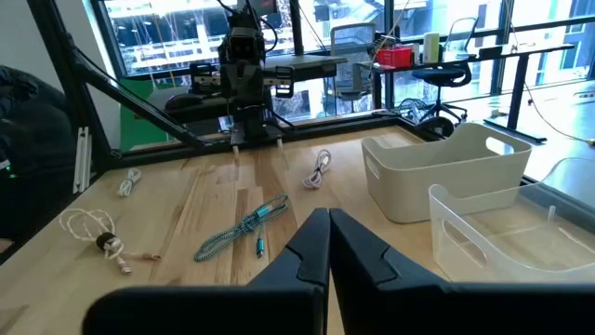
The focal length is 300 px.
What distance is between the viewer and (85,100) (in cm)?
63.3

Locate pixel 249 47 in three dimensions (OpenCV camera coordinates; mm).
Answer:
(-97, -214, 538)

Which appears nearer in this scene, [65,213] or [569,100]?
[65,213]

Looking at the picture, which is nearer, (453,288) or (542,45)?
(453,288)

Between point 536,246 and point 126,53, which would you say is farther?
point 126,53

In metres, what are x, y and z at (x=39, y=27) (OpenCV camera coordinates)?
(-0.493, -0.261, 0.555)

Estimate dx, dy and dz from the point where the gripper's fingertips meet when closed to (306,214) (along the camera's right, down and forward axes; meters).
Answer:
(-0.007, 0.050, 0.333)

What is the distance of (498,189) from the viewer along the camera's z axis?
0.38 metres

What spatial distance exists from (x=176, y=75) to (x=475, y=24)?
10.747 ft

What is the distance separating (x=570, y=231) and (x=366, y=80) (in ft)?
9.05

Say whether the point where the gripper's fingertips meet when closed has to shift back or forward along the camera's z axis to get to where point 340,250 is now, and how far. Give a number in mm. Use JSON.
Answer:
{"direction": "back", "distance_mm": 27}

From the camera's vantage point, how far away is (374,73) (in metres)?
2.50

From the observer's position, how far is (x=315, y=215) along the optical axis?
0.323ft

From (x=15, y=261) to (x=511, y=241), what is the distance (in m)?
0.64

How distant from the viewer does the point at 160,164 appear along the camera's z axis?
71.1 centimetres

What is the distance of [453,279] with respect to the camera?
301 mm

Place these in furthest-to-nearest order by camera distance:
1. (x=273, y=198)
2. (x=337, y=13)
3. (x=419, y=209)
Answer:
(x=337, y=13) → (x=273, y=198) → (x=419, y=209)

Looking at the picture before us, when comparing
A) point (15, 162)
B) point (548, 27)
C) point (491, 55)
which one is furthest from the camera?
point (548, 27)

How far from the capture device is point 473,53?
2.41 m

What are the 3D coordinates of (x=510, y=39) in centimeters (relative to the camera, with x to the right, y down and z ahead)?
(249.2, -154.2, 359.0)

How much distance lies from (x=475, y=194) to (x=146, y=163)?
2.246ft

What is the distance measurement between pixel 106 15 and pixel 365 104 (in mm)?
2829

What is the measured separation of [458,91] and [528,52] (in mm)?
1325

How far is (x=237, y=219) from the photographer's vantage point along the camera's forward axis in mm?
448

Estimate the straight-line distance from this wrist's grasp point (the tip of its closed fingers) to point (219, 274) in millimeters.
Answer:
277

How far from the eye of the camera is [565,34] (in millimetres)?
3518

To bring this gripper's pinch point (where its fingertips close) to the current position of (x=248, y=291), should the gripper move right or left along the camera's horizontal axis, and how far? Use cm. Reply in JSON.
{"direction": "left", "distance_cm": 1.7}
